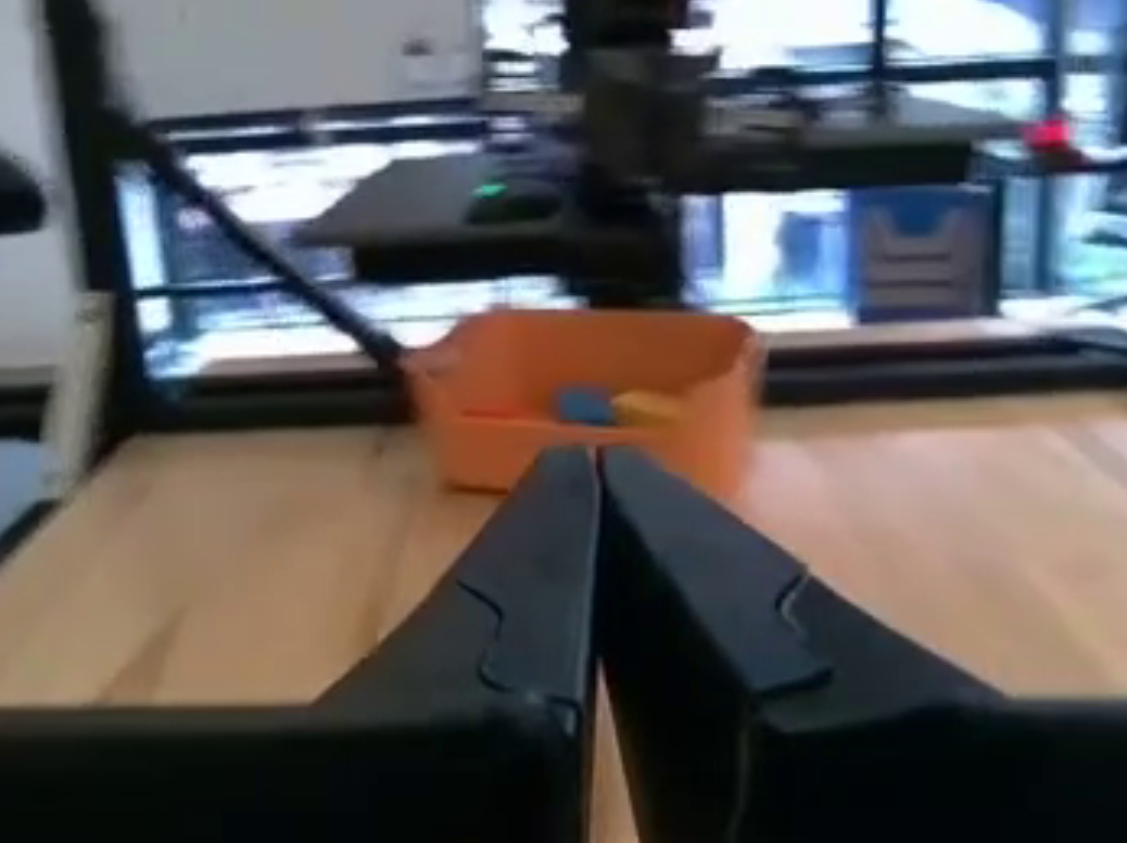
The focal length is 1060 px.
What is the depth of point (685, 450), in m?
0.584
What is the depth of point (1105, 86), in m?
2.248
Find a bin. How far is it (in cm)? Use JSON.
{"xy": [493, 372], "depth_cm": 73.4}
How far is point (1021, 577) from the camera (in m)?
0.509
